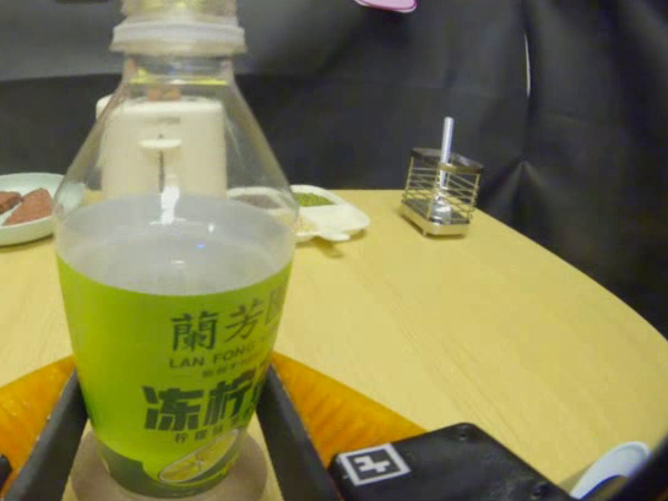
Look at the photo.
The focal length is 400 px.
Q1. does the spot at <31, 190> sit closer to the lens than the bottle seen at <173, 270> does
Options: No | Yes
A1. No

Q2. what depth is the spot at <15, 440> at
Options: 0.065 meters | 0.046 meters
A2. 0.065 meters

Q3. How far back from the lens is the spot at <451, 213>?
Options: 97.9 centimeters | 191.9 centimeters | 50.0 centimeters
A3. 50.0 centimeters

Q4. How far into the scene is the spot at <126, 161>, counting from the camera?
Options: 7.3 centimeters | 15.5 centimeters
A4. 7.3 centimeters

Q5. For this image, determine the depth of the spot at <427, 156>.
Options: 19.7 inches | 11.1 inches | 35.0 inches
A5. 19.7 inches

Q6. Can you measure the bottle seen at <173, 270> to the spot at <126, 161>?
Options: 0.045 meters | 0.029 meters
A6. 0.029 meters

